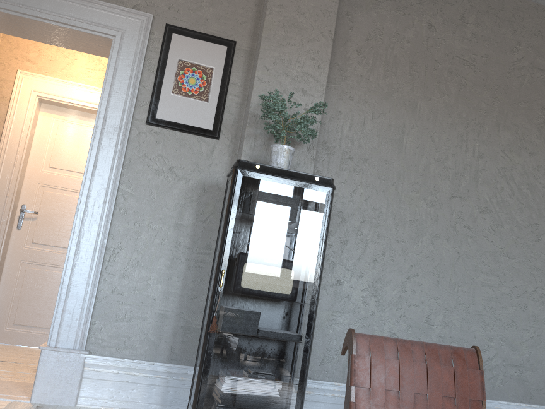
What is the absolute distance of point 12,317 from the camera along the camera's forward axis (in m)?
5.08

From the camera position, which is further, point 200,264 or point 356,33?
point 356,33

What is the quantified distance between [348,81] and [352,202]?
2.76ft

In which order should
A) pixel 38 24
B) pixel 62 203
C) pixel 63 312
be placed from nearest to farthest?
pixel 63 312 → pixel 38 24 → pixel 62 203

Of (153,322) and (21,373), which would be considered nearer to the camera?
(153,322)

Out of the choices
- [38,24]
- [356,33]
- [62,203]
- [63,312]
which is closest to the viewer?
[63,312]

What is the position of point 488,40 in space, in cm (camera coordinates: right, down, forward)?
(163, -123, 412)

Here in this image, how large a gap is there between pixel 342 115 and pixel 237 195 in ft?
3.98

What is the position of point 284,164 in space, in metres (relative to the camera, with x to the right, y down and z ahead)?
(0.07, -0.22, 3.13)

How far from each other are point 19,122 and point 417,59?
3.48m

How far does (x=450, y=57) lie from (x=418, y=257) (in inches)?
59.0

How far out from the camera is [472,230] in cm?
391

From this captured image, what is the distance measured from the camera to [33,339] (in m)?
5.09

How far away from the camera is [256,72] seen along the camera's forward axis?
3511 mm

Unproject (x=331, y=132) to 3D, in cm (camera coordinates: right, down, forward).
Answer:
(40, -49, 378)

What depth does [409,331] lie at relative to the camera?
372 cm

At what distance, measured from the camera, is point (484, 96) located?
4.05 metres

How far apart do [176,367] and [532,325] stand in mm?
2502

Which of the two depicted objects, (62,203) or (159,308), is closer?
(159,308)

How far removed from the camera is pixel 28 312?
5110mm

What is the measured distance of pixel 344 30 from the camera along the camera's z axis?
12.8ft

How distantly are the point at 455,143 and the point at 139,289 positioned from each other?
2382 mm

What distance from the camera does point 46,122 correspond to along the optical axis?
5328mm
